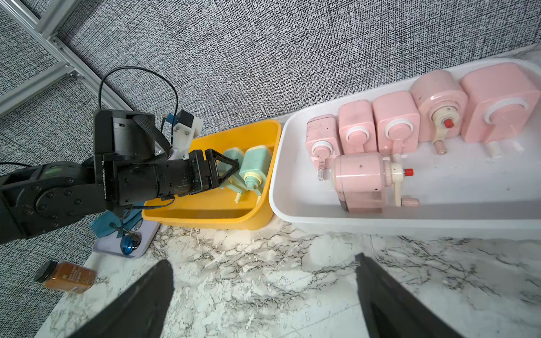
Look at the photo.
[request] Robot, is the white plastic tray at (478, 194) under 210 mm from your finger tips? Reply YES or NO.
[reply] NO.
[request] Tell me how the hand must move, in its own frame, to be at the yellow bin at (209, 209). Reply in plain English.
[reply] In the gripper's own frame, the offset from the fingertips to the yellow bin at (209, 209) is 140 mm left, 222 mm down and 318 mm forward.
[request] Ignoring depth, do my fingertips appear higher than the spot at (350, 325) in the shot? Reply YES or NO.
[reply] YES.
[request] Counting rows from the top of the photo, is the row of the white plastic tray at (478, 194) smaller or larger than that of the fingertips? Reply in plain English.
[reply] The row number is smaller for the white plastic tray at (478, 194).
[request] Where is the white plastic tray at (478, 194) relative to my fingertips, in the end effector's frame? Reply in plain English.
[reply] You'd move 280 mm right, 56 mm down and 145 mm forward.
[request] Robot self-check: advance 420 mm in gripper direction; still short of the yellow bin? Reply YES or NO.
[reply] NO.
